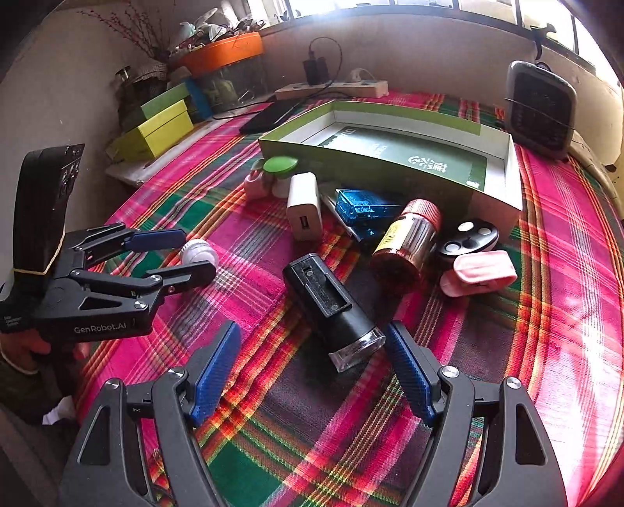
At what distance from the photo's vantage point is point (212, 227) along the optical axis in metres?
0.210

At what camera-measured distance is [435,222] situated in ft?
0.421

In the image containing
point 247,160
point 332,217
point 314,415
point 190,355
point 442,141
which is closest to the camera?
point 314,415

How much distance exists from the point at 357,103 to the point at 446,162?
0.146 meters

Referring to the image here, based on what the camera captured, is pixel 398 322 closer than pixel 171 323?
Yes

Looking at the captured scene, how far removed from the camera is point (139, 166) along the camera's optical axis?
0.459m

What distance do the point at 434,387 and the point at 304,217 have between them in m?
0.125

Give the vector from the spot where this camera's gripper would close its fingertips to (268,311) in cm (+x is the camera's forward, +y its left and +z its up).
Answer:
(1.6, 2.7, 0.6)

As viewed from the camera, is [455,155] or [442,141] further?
[442,141]

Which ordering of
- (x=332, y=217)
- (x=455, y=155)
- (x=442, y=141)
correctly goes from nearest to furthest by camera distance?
1. (x=332, y=217)
2. (x=455, y=155)
3. (x=442, y=141)

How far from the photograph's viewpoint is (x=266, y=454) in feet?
0.301

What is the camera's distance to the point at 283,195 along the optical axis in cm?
21.2

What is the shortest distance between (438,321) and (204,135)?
1.739ft

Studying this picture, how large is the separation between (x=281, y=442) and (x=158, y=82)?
814 mm

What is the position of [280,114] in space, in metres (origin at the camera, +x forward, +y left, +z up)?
(0.354, 0.050, 0.251)

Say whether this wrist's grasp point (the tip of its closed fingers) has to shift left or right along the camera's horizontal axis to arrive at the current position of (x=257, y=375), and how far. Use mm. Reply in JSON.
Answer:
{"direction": "left", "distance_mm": 31}

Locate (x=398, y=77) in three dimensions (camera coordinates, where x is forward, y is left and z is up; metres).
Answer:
(0.394, -0.198, 0.416)

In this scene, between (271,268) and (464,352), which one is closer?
(464,352)

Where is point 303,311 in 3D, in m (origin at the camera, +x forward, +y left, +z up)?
(0.130, 0.004, -0.027)

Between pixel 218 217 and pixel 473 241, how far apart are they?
210 millimetres

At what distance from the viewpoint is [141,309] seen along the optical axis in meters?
0.100

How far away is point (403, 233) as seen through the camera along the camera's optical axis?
4.73 inches

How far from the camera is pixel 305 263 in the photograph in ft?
0.431

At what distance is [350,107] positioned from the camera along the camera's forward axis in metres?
0.273

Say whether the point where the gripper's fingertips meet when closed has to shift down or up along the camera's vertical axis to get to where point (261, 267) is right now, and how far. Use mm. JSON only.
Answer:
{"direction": "up", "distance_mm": 32}

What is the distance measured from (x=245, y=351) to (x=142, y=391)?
74 millimetres

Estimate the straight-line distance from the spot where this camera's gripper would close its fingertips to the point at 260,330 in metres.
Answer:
0.032
